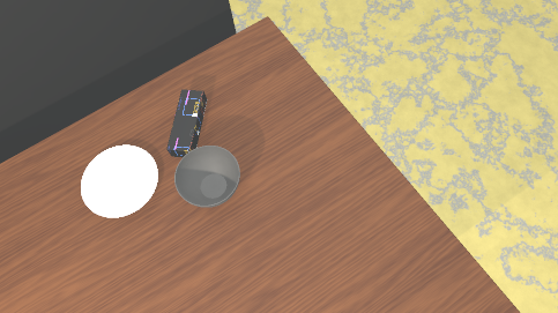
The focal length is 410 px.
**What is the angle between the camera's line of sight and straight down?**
26°.

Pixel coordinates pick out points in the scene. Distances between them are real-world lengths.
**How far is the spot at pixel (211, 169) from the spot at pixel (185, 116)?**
113 mm.

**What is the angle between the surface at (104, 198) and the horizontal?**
1°.

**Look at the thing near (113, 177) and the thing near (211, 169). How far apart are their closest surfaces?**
55 mm.

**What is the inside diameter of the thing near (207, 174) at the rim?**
107 mm.

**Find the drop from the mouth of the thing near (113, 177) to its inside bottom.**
10 mm.

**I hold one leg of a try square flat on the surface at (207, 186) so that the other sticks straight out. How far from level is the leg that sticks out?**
89°.

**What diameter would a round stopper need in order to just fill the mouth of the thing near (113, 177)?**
138 mm.

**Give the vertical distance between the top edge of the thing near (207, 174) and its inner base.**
51 mm.

